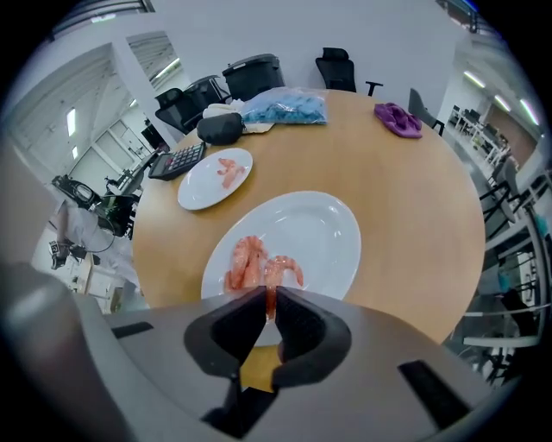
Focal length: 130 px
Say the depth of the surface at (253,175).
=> Roughly 20.0 cm.
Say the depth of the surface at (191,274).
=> Roughly 14.1 cm.
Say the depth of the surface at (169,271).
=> Roughly 15.0 cm.
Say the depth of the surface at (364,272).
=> Roughly 10.6 cm.
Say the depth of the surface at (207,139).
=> Roughly 27.3 cm.
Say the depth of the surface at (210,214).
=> Roughly 18.1 cm.
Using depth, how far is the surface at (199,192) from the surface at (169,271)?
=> About 13.7 cm.
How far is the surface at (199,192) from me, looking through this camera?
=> It's roughly 20.7 cm from the lens.
